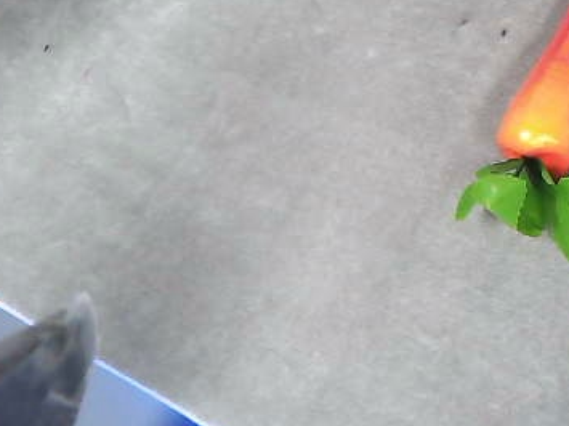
1. If I pad the canvas so the carrot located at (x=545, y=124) ends up centred, which side needs no padding, right or left?
left
2. A hand reaching in from which edge of the photo is more likely to knock the carrot, left or right?
right
